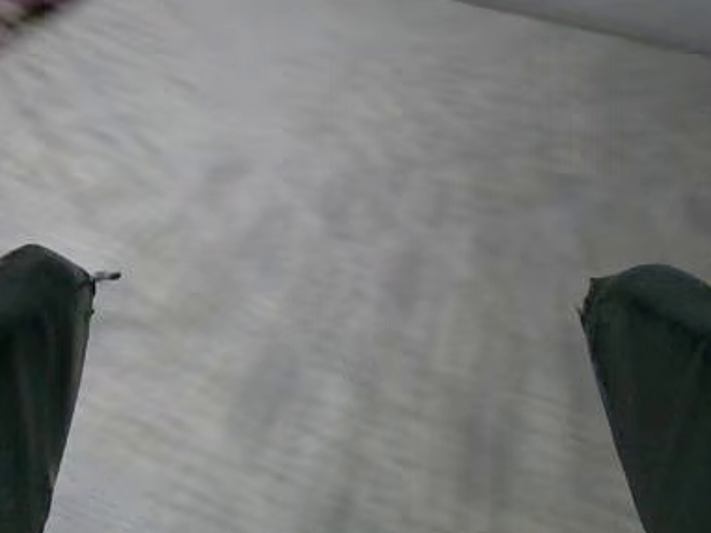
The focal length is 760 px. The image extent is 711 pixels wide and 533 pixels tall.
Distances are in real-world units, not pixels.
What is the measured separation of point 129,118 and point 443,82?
1.399ft

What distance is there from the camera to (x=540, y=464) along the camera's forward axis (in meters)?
0.536

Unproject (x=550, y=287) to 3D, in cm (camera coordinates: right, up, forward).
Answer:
(17.3, -1.9, 70.2)

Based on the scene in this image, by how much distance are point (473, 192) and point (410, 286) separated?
0.189m

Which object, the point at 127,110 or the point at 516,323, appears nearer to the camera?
the point at 516,323

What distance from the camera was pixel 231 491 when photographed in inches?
18.46

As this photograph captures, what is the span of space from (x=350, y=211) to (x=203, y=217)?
0.143 m

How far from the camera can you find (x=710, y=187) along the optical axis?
36.19 inches

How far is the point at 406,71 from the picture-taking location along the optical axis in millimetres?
1028

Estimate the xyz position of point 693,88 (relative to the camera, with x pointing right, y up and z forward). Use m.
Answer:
(0.488, 0.259, 1.153)

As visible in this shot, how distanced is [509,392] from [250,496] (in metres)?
0.219

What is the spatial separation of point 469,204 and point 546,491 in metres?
0.346

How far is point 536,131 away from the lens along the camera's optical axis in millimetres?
950

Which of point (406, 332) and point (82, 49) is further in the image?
point (82, 49)

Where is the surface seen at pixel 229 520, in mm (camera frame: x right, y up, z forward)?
(-76, -152, 452)

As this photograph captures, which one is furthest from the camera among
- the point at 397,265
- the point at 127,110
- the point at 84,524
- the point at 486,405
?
the point at 127,110

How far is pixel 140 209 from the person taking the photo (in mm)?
684

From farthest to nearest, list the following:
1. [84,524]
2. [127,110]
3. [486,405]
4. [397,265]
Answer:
1. [127,110]
2. [397,265]
3. [486,405]
4. [84,524]

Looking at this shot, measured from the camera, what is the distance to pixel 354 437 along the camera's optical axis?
522 millimetres

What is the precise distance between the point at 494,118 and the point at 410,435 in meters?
0.536

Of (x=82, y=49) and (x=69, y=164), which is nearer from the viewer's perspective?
(x=69, y=164)

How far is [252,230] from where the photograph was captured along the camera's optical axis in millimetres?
686

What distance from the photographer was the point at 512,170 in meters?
0.863
